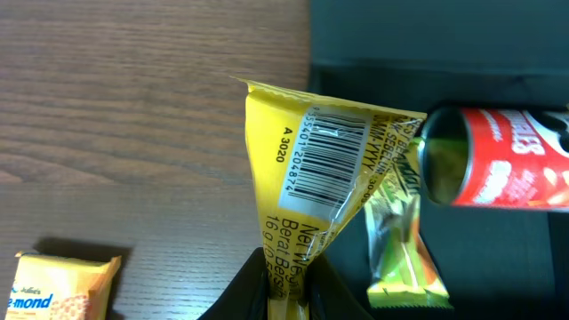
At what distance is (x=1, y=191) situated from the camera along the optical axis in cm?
22.7

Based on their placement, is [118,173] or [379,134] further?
[118,173]

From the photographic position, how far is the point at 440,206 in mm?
227

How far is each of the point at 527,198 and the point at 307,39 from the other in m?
0.20

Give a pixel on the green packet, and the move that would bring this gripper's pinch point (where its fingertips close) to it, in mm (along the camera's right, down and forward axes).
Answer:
[401, 258], offset (79, 33, 100)

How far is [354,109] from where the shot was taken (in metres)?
0.08

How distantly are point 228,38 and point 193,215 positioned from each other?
0.15 metres

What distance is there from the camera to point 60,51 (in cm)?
24.5

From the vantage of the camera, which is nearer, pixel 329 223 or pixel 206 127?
pixel 329 223

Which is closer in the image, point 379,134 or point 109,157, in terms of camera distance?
point 379,134

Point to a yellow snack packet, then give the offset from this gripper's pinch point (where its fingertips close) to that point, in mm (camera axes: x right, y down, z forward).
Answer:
(310, 169), offset (8, -31, -15)

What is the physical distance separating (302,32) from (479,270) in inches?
9.40

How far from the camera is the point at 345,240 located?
22.1 centimetres

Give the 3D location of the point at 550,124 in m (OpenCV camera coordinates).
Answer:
(0.158, -0.022, 0.172)

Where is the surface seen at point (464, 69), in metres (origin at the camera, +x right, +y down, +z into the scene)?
(0.100, -0.051, 0.161)

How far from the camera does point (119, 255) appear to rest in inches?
8.66

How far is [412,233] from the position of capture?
0.20 meters

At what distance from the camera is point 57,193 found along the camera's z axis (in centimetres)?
22.7

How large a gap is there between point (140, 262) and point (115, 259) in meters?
0.02

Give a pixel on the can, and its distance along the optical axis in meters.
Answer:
(498, 160), 0.163 meters
